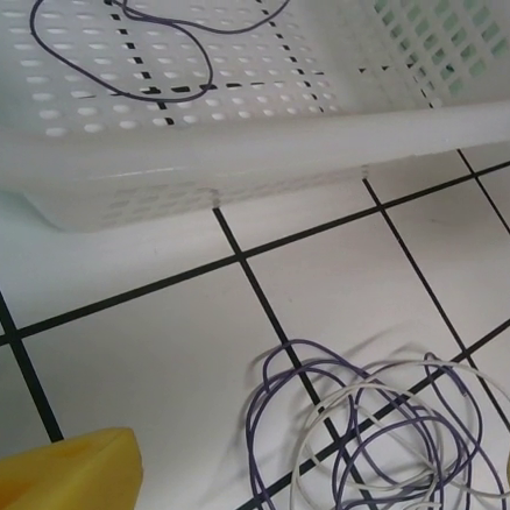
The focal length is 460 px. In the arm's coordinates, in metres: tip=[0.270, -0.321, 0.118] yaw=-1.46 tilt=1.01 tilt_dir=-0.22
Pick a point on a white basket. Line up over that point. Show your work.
White basket: pixel (345, 86)
Spot straight below the gripper: (196, 478)
Error right in the picture ~ 0.065 m
Error up in the picture ~ 0.237 m
Picture right, in the arm's axes = (cos(yaw), sin(yaw)) = (cos(-1.46), sin(-1.46)) = (0.111, -0.994)
Picture up, in the arm's axes = (-sin(yaw), cos(yaw)) = (0.994, 0.111)
Move = error right * picture right + error up * picture up = 0.065 * (0.111, -0.994) + 0.237 * (0.994, 0.111) = (0.243, -0.038) m
New position = tip + move = (0.270, -0.321) + (0.243, -0.038) = (0.513, -0.359) m
Distance to move = sqrt(0.243**2 + (-0.038)**2) = 0.246 m
Lined up already (within 0.02 m)? 0.246 >= 0.02, so no
